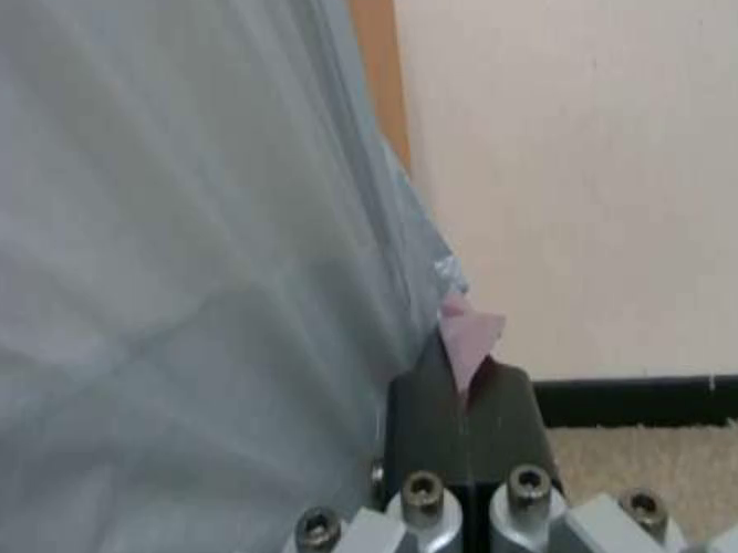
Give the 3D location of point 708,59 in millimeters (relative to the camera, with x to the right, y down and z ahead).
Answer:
(367, -177, 561)

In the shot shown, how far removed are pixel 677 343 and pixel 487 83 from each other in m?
0.348

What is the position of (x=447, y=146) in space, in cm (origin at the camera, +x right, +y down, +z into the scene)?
(9.6, -11.7, 65.2)

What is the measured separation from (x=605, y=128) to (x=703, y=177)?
0.120 m

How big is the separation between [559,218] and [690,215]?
0.151 m

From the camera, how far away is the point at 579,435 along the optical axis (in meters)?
0.720

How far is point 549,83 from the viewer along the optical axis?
606 millimetres

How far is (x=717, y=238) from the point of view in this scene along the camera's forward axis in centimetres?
61.1

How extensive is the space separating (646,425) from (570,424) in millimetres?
101

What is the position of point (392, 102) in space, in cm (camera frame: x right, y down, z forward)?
(2.5, -13.4, 56.5)

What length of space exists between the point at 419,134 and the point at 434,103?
32mm

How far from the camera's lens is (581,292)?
66.9cm

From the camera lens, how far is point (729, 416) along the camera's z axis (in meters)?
0.668

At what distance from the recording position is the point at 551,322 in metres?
0.689

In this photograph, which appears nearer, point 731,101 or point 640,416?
point 731,101

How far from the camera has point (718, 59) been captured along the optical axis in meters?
0.558

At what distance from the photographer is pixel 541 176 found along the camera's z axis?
2.092 feet

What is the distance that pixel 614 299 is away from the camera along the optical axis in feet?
2.166

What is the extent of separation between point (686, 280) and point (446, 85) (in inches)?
13.49
